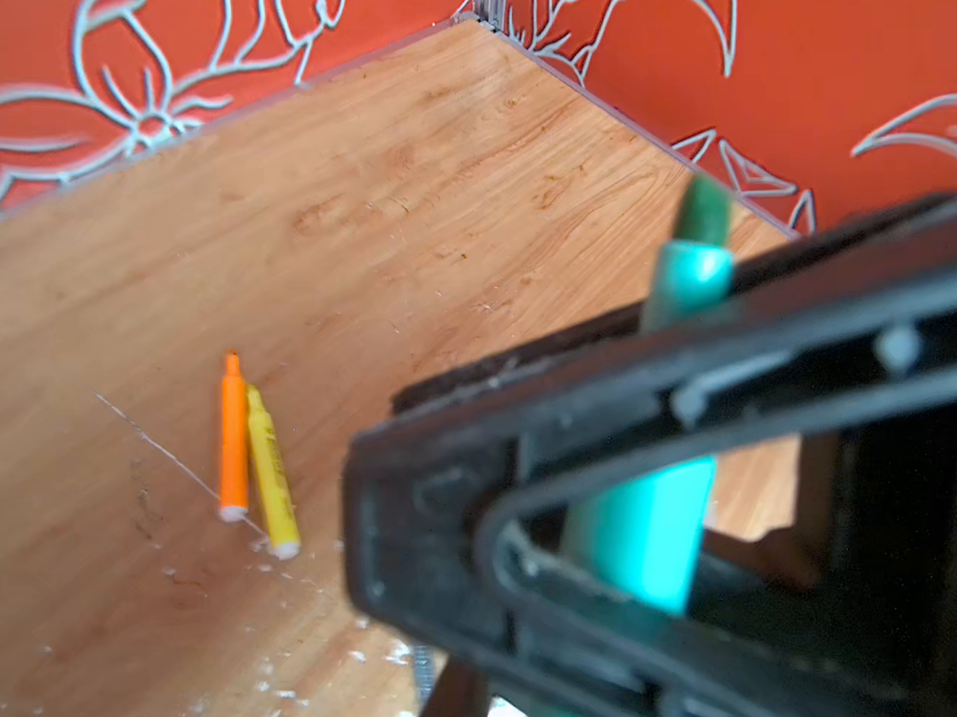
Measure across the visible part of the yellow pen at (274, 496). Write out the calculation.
Real span ≈ 12.3 cm
Opposite edges: (251, 384), (288, 558)
Apparent span = sqrt((288 - 251)^2 + (558 - 384)^2) = 178 px
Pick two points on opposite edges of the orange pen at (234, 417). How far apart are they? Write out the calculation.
Real span ≈ 12.0 cm
Opposite edges: (234, 351), (234, 521)
Apparent span = 521 - 351 = 170 px
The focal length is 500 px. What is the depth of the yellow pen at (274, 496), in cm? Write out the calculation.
Depth = focal length * real span / apparent span = 500 * 12.3 / 178 = 34.6 cm
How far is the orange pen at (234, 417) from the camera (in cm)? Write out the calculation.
Depth = focal length * real span / apparent span = 500 * 12.0 / 170 = 35.3 cm
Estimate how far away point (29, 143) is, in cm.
42.7
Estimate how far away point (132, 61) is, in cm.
44.9
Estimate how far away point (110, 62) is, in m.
0.437
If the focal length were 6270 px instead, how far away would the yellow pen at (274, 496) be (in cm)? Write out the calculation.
Depth = focal length * real span / apparent span = 6270 * 12.3 / 178 = 433.3 cm
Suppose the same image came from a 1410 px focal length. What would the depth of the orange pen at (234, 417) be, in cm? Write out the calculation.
Depth = focal length * real span / apparent span = 1410 * 12.0 / 170 = 99.5 cm
